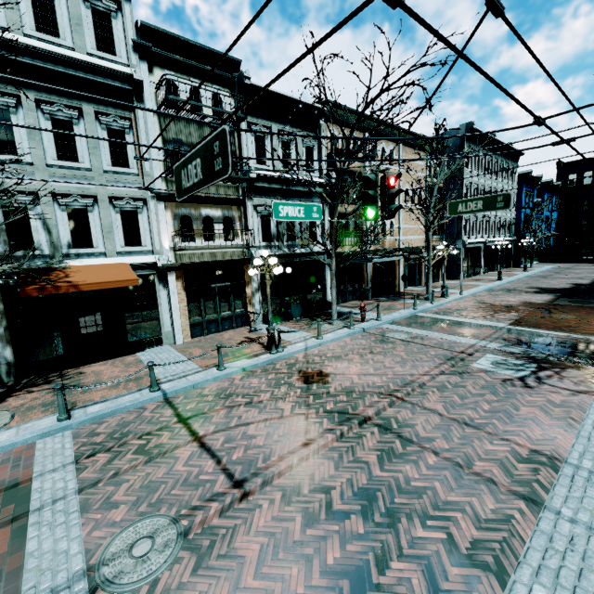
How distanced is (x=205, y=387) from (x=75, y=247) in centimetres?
702

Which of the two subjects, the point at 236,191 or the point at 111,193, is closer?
the point at 111,193

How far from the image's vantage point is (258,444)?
233 inches

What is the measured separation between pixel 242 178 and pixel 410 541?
1315cm

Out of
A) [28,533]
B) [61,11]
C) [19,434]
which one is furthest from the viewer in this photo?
[61,11]

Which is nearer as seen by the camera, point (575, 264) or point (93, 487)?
point (93, 487)

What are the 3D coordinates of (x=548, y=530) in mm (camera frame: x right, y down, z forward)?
(3260, 3019, 3842)

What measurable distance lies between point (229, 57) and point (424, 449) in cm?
1615

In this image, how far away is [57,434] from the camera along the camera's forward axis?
663 cm

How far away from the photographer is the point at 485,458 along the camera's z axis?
17.0 ft

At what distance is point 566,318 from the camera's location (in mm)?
13555

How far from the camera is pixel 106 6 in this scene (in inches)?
409

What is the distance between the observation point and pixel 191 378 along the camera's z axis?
896 cm

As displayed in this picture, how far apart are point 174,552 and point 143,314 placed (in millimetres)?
9664

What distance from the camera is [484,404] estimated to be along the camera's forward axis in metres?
6.89

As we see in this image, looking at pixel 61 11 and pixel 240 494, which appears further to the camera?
pixel 61 11

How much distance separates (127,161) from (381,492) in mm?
13381

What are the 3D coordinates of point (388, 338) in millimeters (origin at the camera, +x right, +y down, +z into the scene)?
(3742, 1690, 12156)

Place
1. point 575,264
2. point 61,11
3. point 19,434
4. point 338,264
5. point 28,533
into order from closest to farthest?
1. point 28,533
2. point 19,434
3. point 61,11
4. point 338,264
5. point 575,264

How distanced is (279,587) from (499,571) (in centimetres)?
253

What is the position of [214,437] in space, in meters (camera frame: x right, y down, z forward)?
(-1.72, 2.94, 6.21)

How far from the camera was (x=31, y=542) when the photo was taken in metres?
4.08

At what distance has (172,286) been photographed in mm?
12227
